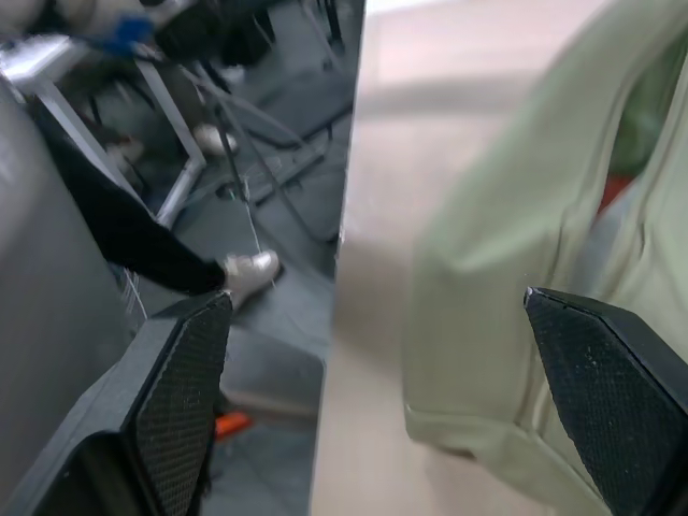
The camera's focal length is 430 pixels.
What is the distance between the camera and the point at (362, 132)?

approximately 43.7cm

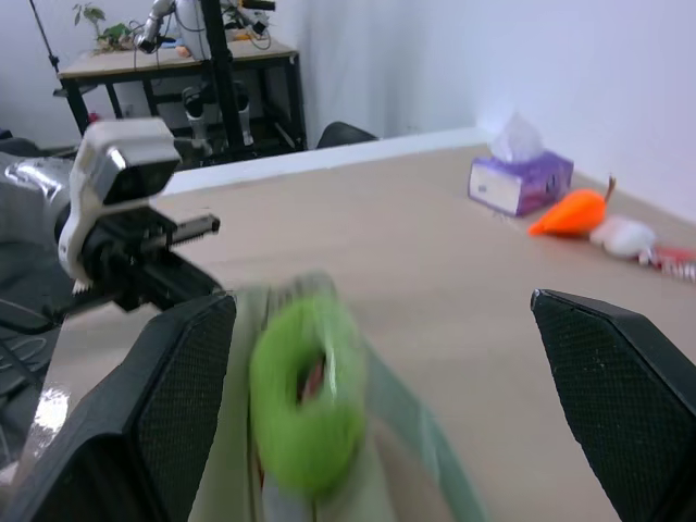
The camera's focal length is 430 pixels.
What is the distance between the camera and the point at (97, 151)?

approximately 22.5cm

